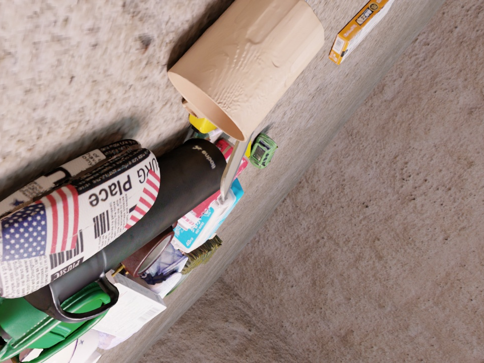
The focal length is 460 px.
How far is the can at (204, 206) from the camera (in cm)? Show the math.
Opposite edges: (227, 141), (184, 229)
Physical size across the view: about 13.7 cm
Size in the image = sqrt((227 - 184)^2 + (229 - 141)^2) = 98 px
Depth = focal length * physical size / size in the image = 460 * 13.7 / 98 = 64.3 cm
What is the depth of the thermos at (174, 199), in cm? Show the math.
Opposite edges: (216, 146), (51, 317)
Physical size across the view: about 23.0 cm
Size in the image = sqrt((216 - 51)^2 + (317 - 146)^2) = 238 px
Depth = focal length * physical size / size in the image = 460 * 23.0 / 238 = 44.5 cm
